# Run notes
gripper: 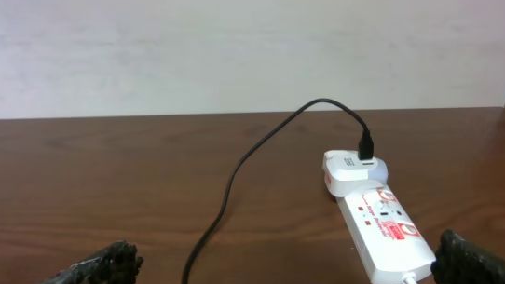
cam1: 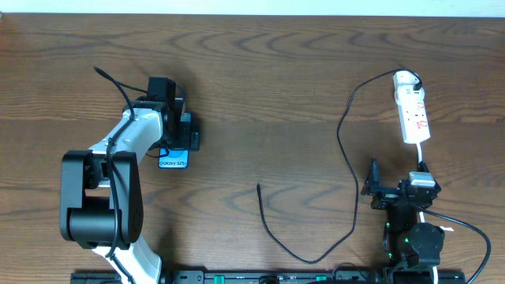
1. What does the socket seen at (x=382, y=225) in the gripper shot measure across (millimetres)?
65 mm
